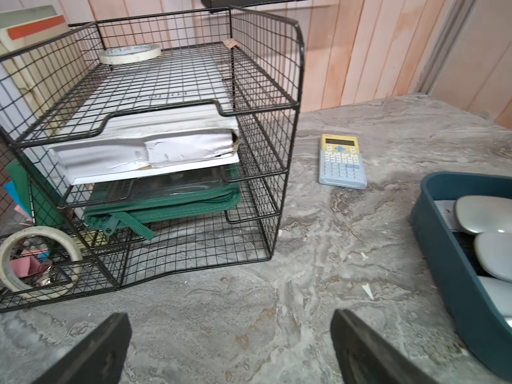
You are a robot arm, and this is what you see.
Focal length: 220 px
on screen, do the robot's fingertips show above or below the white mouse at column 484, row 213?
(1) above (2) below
(2) below

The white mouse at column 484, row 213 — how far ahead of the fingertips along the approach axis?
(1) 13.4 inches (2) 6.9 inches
(2) 6.9 inches

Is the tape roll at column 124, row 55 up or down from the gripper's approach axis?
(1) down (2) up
(2) up

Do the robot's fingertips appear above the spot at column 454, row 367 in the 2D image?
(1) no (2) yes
(2) yes

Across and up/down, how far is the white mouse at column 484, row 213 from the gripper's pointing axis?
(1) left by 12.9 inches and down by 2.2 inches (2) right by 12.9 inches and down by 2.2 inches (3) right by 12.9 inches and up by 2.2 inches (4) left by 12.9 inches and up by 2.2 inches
(2) right by 12.9 inches and down by 2.2 inches

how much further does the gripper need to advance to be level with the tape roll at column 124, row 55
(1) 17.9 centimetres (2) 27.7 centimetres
(2) 27.7 centimetres

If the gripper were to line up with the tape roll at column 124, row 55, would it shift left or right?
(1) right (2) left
(2) left

